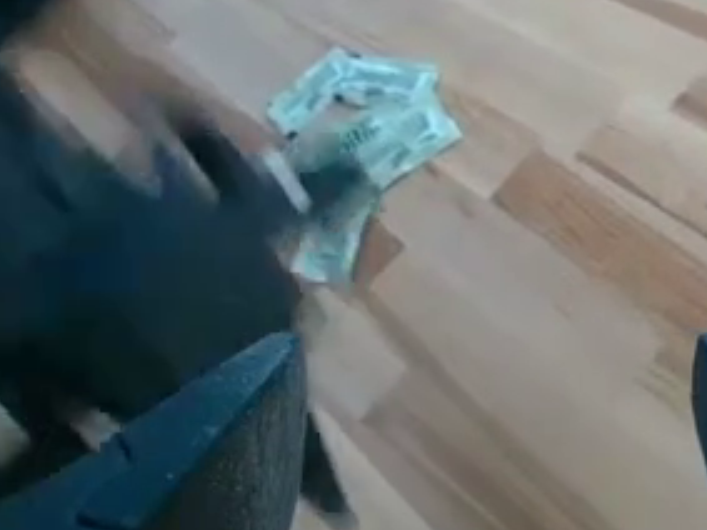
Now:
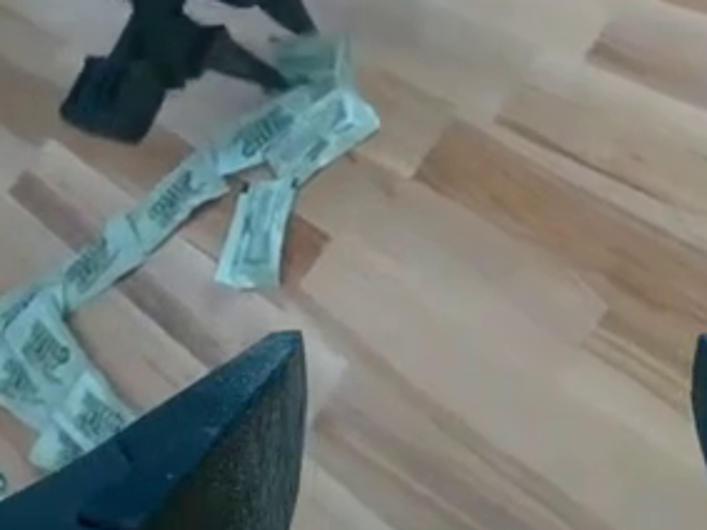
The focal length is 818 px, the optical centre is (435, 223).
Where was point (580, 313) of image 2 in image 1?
[637, 348]
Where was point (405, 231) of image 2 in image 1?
[477, 248]
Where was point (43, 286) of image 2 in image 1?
hidden
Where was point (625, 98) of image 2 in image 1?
[706, 150]
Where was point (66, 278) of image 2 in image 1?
hidden
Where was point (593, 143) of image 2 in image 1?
[669, 189]
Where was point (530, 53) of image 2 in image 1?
[619, 96]
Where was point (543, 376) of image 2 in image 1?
[593, 403]
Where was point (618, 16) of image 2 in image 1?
out of view
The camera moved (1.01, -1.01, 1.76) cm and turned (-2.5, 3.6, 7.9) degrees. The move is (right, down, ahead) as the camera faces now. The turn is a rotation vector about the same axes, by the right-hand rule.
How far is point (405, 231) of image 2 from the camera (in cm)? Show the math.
In image 1: (477, 248)
Lens distortion: small
Corrected for the turn = (477, 248) rotated by (2.5, -3.6, -7.9) degrees = (426, 210)
Shift in x = 426 − 405 = 21 px
Pixels from centre = 426 − 435 = -9 px
Depth = (focal length × move right − pixels from centre × move ahead) / shift = (818 × 1.01 − (-9) × 1.76) / 21 = (826.18 − (-15.84)) / 21 = 842.02 / 21 = 40.1 cm
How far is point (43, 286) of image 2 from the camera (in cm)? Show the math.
In image 1: hidden, so can't triangulate
Depth ≈ 46.9 cm
